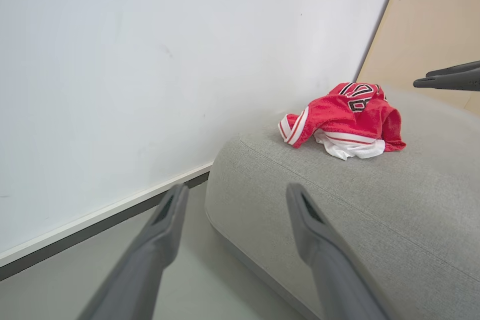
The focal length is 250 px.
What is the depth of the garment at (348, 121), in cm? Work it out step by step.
Real size ≈ 20.1 cm
Opposite edges: (281, 133), (398, 113)
Size in the image = √((398 − 281)² + (133 − 113)²) = 119 px
Depth = focal length × real size / size in the image = 250 × 20.1 / 119 = 42.2 cm
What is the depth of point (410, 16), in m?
1.222
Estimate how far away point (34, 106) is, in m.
0.395
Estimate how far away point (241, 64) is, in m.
0.717
